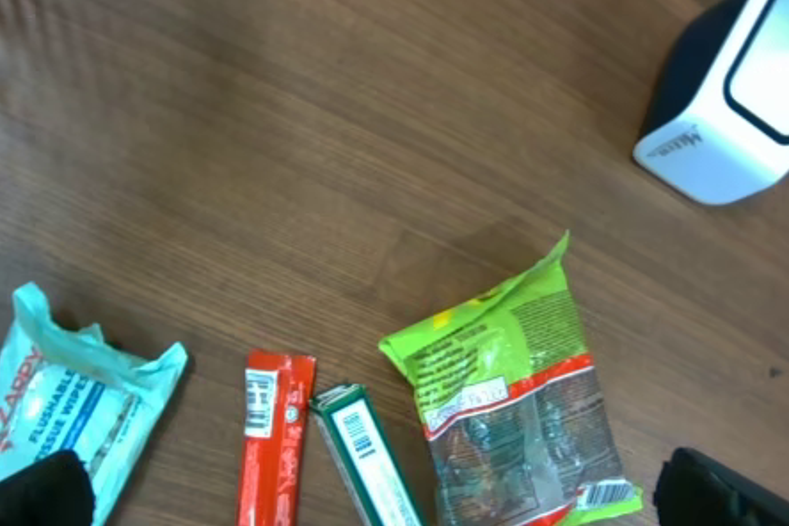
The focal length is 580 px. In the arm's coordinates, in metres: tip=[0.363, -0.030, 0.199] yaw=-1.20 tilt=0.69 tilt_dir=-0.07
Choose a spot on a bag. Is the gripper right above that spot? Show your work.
Bag: pixel (493, 359)
Spot straight below the gripper: (233, 406)
Error right in the image ≈ 0.129 m
Error up in the image ≈ 0.025 m
Image right, in the arm's axes = (cos(yaw), sin(yaw)) = (cos(-1.20), sin(-1.20)) = (0.362, -0.932)
Image up, in the arm's axes = (-sin(yaw), cos(yaw)) = (0.932, 0.362)
Move = error right × image right + error up × image up = 0.129 × (0.362, -0.932) + 0.025 × (0.932, 0.362) = (0.070, -0.111) m
New position = tip + move = (0.363, -0.030) + (0.070, -0.111) = (0.433, -0.141) m
Length of the move = √(0.070² + (-0.111)²) = 0.131 m
Lined up (within 0.02 m)? 0.131 ≥ 0.02, so no
